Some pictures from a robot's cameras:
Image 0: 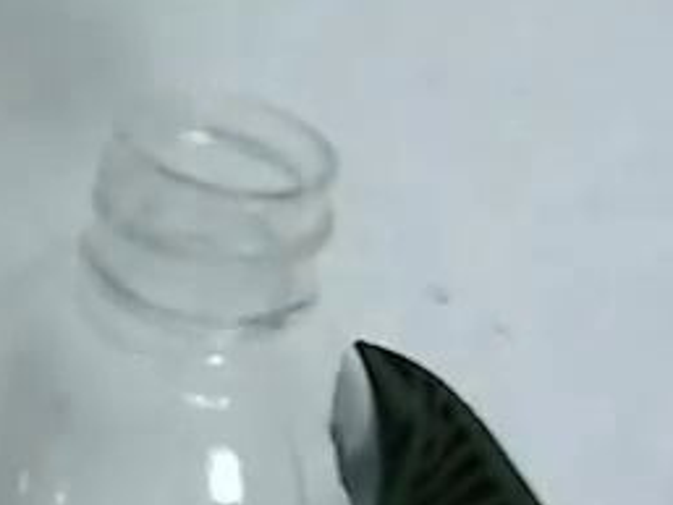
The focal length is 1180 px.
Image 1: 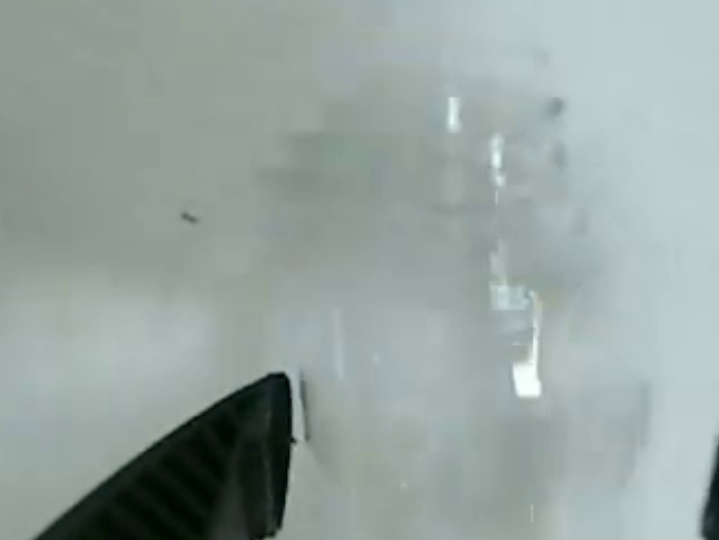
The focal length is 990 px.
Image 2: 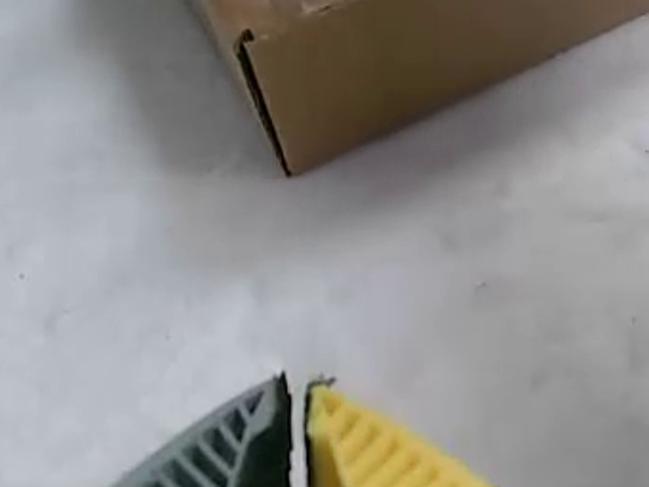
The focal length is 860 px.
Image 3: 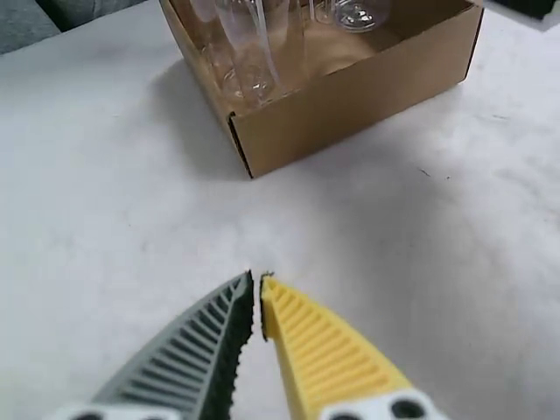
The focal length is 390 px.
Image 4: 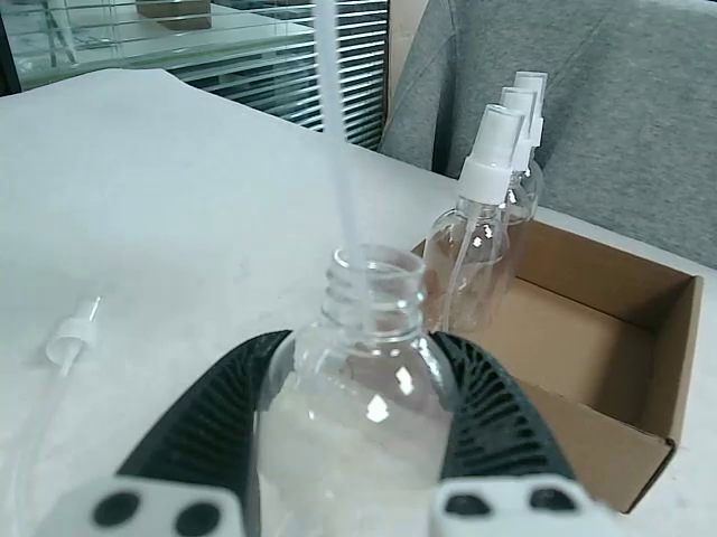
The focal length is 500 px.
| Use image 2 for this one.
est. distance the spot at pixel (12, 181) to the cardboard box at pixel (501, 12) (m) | 0.151 |
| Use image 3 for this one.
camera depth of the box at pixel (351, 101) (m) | 0.226 |
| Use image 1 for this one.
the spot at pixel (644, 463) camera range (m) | 0.141 |
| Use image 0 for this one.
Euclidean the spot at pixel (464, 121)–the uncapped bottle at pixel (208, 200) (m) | 0.035 |
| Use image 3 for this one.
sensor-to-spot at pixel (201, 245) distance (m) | 0.222 |
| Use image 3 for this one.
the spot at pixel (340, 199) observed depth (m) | 0.225 |
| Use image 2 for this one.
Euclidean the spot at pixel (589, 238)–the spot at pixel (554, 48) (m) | 0.065 |
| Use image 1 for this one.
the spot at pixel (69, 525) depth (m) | 0.101 |
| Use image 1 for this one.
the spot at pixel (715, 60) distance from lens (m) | 0.119 |
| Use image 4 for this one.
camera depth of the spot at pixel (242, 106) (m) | 0.593 |
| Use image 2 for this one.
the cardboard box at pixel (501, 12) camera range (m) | 0.226 |
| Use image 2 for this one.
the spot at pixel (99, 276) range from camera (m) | 0.235 |
